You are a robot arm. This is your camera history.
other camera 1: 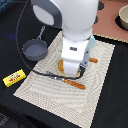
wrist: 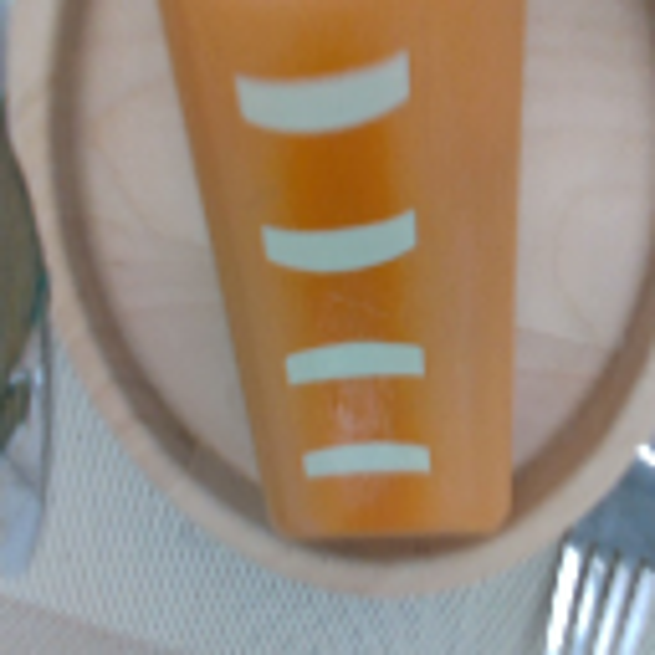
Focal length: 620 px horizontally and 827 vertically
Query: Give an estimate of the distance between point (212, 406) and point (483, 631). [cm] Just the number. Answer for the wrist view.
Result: 9.1
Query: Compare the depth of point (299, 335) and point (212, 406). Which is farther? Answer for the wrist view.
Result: point (212, 406)
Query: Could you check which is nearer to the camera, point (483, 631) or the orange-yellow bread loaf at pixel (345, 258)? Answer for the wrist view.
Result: orange-yellow bread loaf at pixel (345, 258)
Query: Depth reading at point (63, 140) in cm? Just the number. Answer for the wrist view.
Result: 11.6
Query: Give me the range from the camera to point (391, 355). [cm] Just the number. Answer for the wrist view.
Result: 10.6
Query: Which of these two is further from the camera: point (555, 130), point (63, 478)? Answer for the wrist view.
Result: point (63, 478)
